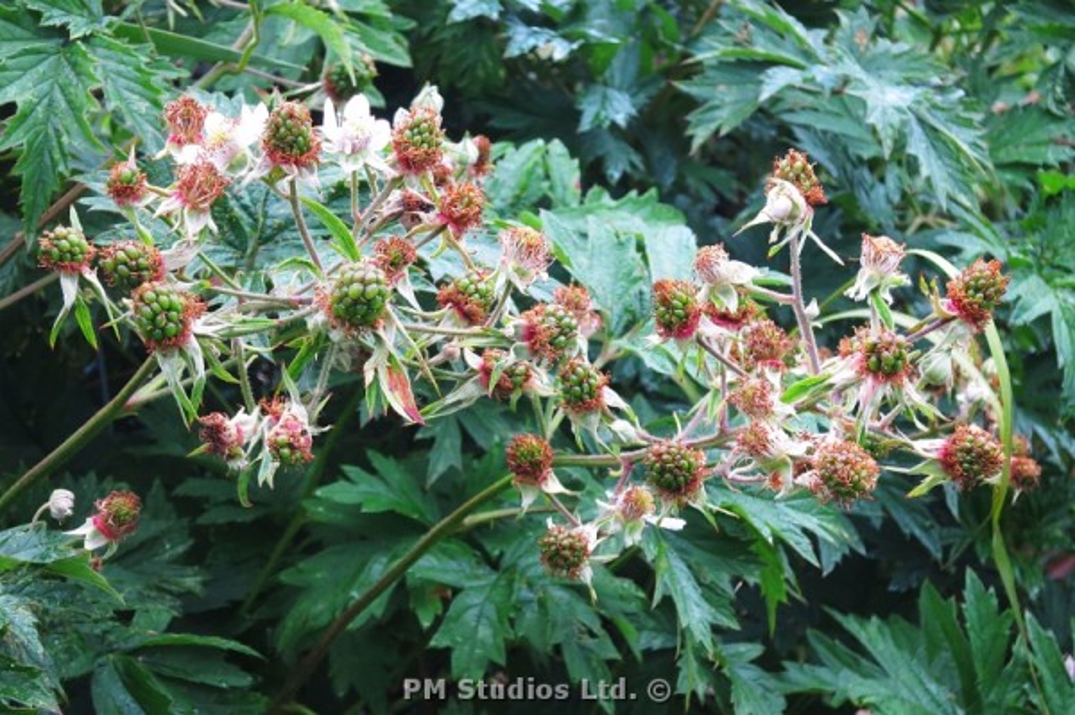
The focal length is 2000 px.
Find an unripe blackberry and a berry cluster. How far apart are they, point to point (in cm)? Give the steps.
Unripe blackberry: pixel (977, 292), depth ~ 48.2 cm
Berry cluster: pixel (359, 296), depth ~ 44.6 cm
Difference in the image plane ~ 14.6 cm
Depth difference = 48.2 - 44.6 = 3.6 cm
Straight-line distance = sqrt(difference in the image plane**2 + depth difference**2) = sqrt(14.6**2 + 3.6**2) = 15.0 cm
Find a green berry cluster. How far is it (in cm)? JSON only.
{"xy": [674, 470], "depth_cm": 47.9}
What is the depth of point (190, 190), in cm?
47.4
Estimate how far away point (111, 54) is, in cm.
54.8
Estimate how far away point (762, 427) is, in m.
0.48
